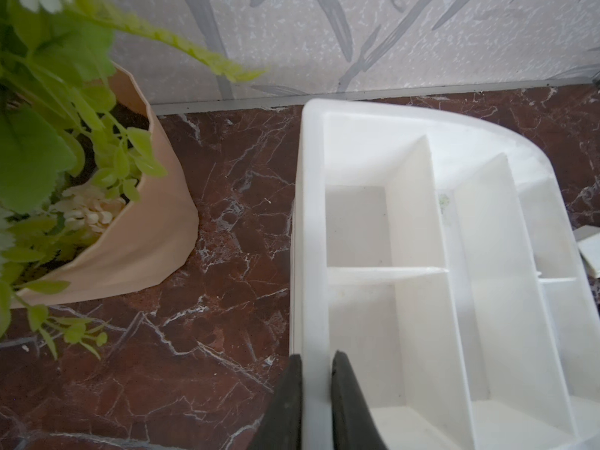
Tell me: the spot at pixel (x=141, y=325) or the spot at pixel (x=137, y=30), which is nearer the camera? The spot at pixel (x=137, y=30).
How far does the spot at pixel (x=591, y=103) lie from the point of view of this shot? 477 millimetres.
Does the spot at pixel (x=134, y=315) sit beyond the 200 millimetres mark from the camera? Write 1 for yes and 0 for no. 1
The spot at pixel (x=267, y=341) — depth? 328 millimetres.
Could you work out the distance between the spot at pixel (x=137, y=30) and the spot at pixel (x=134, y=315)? 321 millimetres.
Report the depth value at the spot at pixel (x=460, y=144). 147 millimetres.
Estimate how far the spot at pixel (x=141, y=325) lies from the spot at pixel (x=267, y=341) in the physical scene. 156 millimetres.
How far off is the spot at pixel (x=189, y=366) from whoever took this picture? 317 millimetres.
